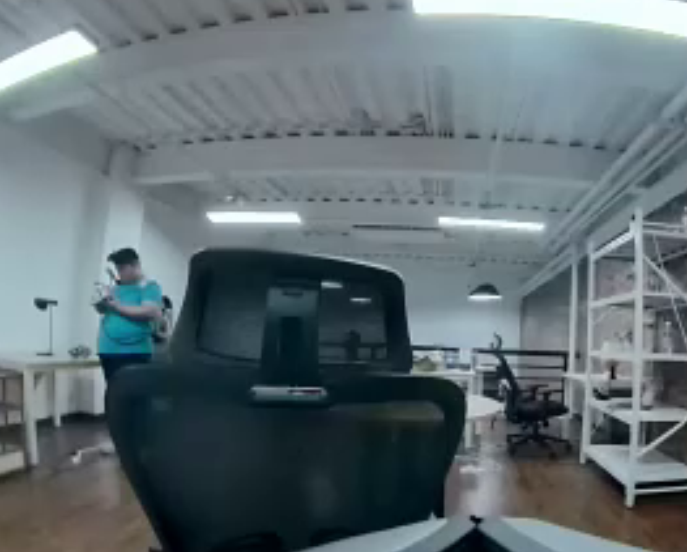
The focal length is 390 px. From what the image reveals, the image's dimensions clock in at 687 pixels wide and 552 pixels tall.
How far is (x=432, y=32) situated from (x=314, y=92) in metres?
1.40

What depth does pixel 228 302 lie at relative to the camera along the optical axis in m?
0.56

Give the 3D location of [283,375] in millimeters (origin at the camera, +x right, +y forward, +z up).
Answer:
(-77, 494, -121)

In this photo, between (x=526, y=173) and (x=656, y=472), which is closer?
(x=656, y=472)

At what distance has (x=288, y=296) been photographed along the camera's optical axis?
0.49 metres

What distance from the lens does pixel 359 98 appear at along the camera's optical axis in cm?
331.1

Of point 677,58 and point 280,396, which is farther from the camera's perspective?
point 677,58

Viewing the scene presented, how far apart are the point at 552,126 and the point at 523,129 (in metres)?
0.26

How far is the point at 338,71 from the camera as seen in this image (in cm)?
299.1

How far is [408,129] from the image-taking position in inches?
145.92

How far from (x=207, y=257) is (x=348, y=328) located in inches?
8.44

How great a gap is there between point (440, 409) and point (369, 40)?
2.32 meters

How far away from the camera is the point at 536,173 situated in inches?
134.11

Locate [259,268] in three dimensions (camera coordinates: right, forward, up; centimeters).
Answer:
(-11.0, 54.4, 1.1)

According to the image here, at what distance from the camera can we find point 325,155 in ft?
13.10

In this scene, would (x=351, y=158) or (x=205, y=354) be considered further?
(x=351, y=158)

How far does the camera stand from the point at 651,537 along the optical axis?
1411 mm

